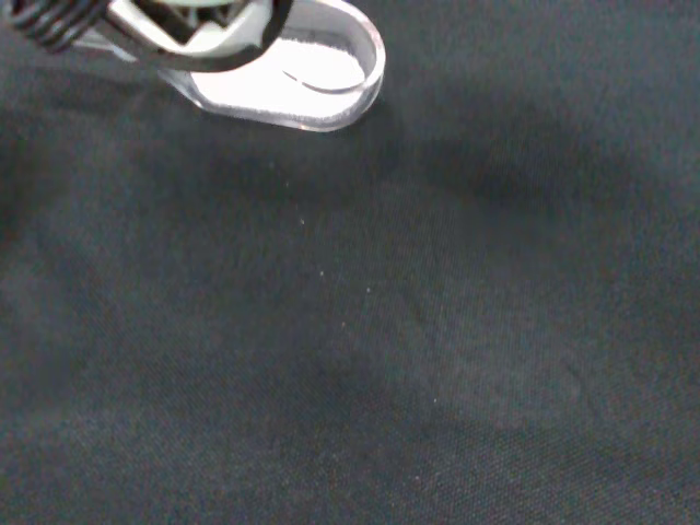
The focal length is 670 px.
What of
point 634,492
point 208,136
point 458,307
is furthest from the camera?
point 208,136

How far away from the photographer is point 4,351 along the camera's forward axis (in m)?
0.150

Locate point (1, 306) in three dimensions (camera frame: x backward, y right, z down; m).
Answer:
(-0.156, -0.081, 0.010)

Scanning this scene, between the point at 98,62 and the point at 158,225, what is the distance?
6.2cm

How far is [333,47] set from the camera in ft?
0.629

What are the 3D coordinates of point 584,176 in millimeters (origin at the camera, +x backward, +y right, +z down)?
(-172, 59, -22)

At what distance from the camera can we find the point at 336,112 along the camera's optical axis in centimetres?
17.9

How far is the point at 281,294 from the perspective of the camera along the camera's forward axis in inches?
6.15

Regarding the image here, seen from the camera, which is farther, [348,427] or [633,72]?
[633,72]

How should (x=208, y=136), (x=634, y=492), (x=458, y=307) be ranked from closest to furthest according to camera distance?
(x=634, y=492), (x=458, y=307), (x=208, y=136)

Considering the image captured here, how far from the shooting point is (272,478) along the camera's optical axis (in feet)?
0.443

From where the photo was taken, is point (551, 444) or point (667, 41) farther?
point (667, 41)

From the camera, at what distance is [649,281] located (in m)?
0.156

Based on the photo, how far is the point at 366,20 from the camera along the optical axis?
0.184 metres

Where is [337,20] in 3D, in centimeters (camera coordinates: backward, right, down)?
(-18.7, -0.4, -6.8)

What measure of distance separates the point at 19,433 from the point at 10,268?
0.137 feet

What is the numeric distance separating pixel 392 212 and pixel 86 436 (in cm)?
8.6

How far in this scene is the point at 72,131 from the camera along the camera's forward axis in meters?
0.183

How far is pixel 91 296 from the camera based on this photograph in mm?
157

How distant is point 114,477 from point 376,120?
0.109 meters

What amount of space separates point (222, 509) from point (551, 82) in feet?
0.459

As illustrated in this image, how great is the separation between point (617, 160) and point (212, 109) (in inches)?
4.27

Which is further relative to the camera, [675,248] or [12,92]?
[12,92]
